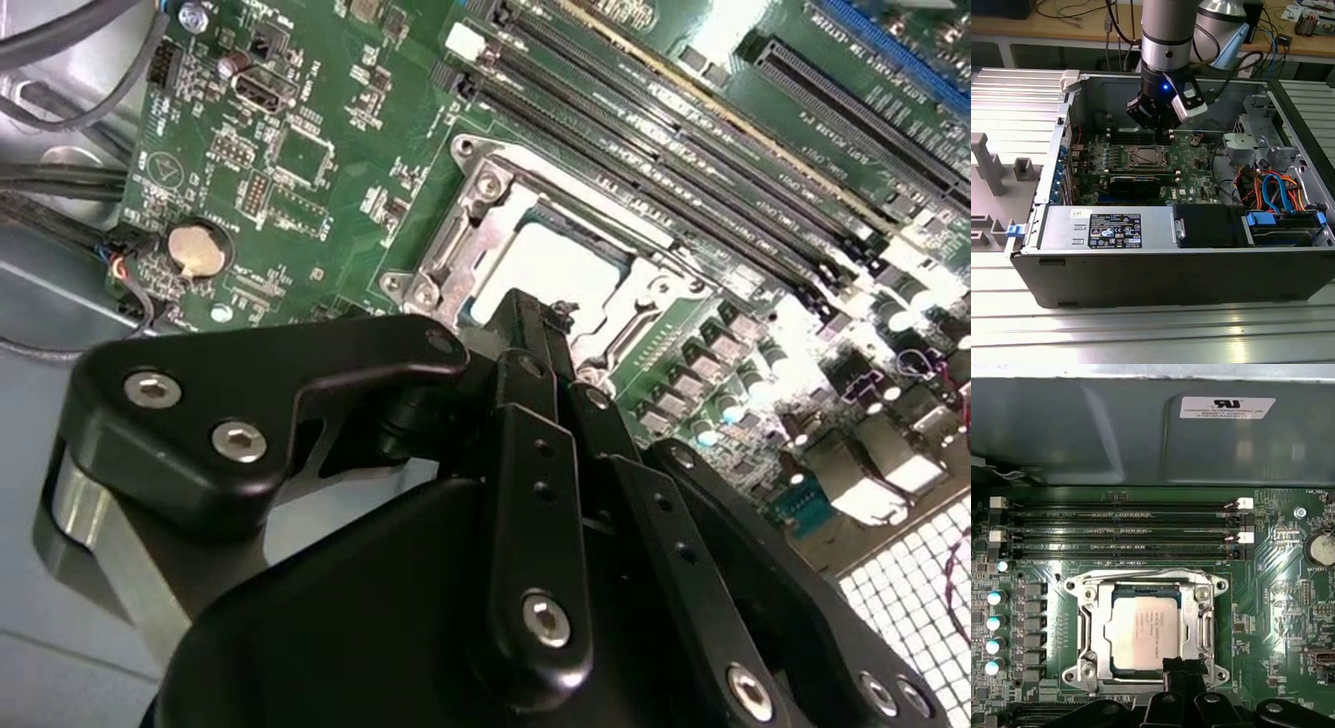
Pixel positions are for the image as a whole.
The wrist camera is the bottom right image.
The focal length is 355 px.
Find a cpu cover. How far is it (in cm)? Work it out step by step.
Pixel: (1145, 580)
Edge pixels: (1078, 632), (1214, 631)
Span in pixels = √((1214 - 1078)² + (632 - 631)²) = 136 px
Actual span ≈ 8.3 cm
Depth = focal length · actual span / span in pixels = 355 · 8.3 / 136 = 21.7 cm
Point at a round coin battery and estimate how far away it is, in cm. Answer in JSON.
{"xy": [1322, 548], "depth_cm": 22.1}
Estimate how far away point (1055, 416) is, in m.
0.130
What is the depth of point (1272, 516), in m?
0.228
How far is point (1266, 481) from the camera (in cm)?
22.1
